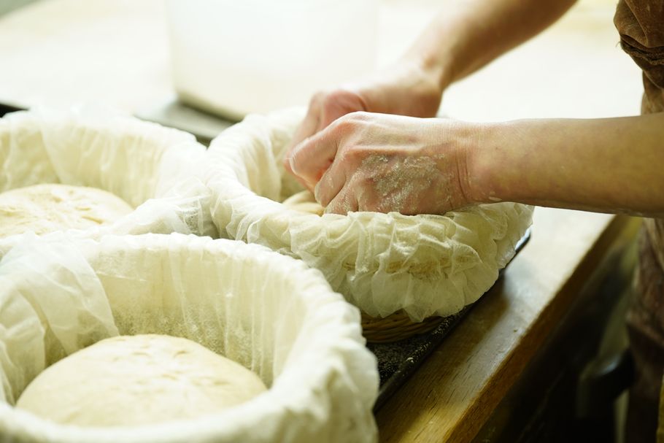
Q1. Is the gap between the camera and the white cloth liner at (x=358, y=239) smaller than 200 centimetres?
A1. Yes

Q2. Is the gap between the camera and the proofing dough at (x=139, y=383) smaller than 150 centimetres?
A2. Yes

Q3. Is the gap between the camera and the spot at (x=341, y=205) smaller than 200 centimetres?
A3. Yes

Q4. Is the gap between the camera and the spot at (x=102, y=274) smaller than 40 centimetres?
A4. No

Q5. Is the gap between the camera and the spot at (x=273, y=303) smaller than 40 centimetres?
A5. No

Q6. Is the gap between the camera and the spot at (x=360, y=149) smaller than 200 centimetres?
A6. Yes

